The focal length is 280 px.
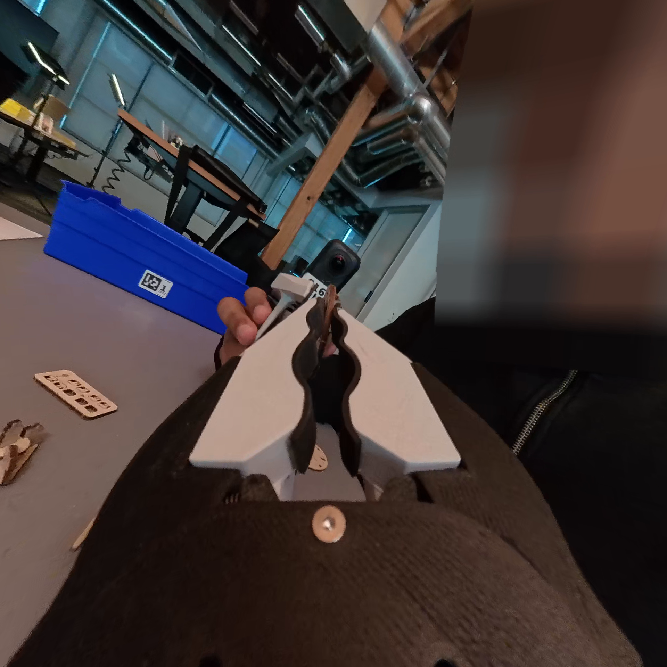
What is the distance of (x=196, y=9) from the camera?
334.6cm

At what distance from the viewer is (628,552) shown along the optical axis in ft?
0.551

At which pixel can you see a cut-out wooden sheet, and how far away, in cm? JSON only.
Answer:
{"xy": [75, 392], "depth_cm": 20.6}

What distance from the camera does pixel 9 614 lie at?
104 mm

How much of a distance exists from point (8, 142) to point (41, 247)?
17.379 feet

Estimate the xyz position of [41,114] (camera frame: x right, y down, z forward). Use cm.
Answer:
(-297.8, -223.2, 285.1)

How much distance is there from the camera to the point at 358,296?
383.6cm

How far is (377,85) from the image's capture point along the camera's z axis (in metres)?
2.634

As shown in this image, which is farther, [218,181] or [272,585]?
[218,181]

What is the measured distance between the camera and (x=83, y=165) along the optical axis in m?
4.516

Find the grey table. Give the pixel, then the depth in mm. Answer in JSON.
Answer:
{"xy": [89, 344], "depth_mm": 270}

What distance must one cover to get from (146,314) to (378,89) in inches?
129.15

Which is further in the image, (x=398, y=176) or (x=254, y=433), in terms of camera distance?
(x=398, y=176)

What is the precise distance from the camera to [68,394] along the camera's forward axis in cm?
20.4

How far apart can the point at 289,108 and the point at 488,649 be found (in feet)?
16.755

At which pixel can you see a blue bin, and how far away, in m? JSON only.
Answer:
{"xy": [145, 250], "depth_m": 0.415}

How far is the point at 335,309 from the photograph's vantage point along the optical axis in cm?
12.8

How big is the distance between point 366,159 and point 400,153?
61.6 centimetres

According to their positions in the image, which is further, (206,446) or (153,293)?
(153,293)

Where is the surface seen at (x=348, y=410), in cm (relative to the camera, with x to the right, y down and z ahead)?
(0.4, 2.1, 7.7)
